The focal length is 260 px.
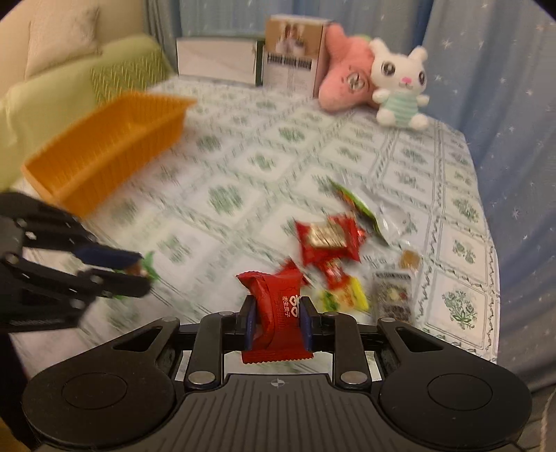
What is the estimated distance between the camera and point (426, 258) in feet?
0.88

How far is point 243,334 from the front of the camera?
9.1cm

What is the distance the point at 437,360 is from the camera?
5.8 centimetres

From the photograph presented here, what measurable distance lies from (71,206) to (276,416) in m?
0.33

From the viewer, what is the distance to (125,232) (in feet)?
0.89

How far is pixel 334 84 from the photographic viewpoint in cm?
45.1

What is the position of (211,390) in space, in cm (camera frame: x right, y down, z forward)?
(-1.6, 3.6, 5.3)

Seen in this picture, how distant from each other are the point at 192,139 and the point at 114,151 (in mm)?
154

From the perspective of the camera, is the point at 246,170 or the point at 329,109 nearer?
the point at 246,170

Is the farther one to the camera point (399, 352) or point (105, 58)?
point (105, 58)

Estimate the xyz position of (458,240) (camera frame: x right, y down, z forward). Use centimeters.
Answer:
(24.0, -0.1, 28.6)

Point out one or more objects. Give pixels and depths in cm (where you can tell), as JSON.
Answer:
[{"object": "ribbed orange plastic basket", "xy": [108, 146]}, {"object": "crinkled red foil snack packet", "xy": [276, 313], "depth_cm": 13.2}]

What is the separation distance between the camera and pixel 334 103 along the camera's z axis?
44.8 centimetres

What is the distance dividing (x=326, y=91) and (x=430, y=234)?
13.56 inches

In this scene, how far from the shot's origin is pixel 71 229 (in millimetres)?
153

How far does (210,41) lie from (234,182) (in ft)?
1.53

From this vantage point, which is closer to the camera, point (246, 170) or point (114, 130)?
point (246, 170)

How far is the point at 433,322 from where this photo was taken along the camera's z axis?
218 millimetres
